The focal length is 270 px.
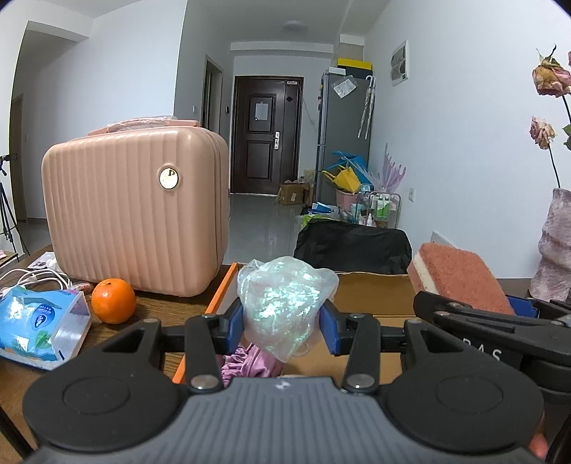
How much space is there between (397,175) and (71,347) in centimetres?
209.5

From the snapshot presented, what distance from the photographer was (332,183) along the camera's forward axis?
108.41 inches

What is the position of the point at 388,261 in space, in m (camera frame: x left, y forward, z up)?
(-0.444, 1.080, -0.097)

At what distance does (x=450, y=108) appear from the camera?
1.076m

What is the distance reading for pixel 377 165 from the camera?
2.380 metres

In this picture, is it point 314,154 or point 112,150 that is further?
point 314,154

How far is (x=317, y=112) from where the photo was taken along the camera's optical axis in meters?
4.110

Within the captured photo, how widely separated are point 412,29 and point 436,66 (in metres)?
0.559

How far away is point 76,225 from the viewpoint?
309mm

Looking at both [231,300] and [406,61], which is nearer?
[231,300]

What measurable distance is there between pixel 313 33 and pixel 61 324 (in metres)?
4.209

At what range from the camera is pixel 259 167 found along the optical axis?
452.2 cm

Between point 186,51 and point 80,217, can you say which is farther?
point 186,51

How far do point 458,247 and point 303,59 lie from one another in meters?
4.064

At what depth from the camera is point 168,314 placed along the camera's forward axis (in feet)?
1.069

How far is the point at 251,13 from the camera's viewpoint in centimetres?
246.6

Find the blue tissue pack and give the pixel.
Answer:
(39, 327)

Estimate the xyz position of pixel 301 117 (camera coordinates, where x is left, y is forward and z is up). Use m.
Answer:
(-0.291, 4.167, 2.037)
